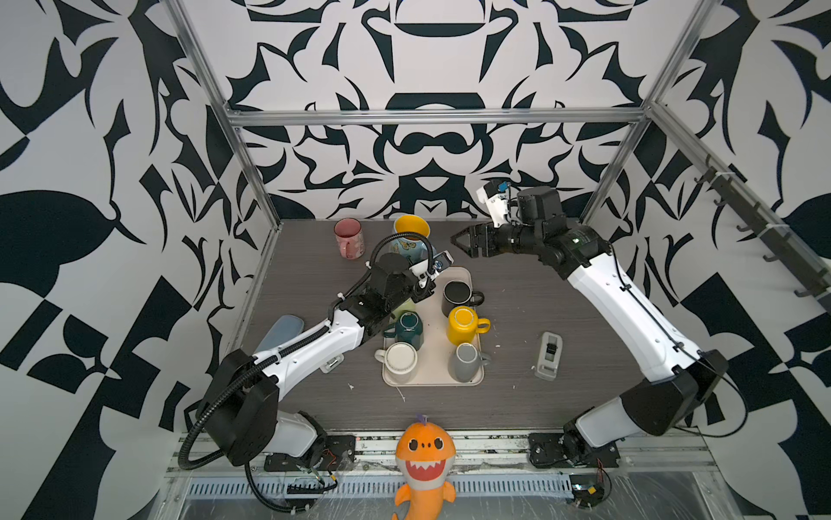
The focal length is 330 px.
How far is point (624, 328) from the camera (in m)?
0.465
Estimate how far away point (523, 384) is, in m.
0.860
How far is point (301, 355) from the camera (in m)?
0.485
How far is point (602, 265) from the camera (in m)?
0.492
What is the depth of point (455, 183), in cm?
115.7
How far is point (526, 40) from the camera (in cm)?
82.2
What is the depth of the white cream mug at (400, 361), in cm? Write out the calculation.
True span ≈ 8.9 cm
Edge pixels: (385, 371), (415, 351)
Span in pixels = √((415 − 385)² + (371 − 351)²) = 36 px
Distance = focal length × true span / span in pixels = 330 × 8.9 / 36 = 81.6 cm
